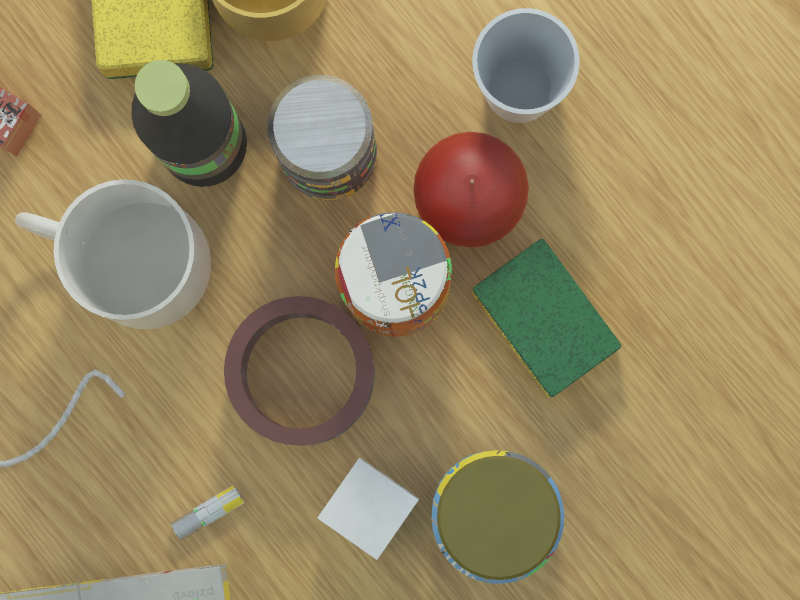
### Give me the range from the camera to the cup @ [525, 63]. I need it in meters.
About 1.48 m.

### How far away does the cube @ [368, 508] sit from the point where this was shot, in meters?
About 1.41 m.

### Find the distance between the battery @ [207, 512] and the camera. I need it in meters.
About 1.45 m.

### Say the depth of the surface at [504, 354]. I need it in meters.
About 1.47 m.

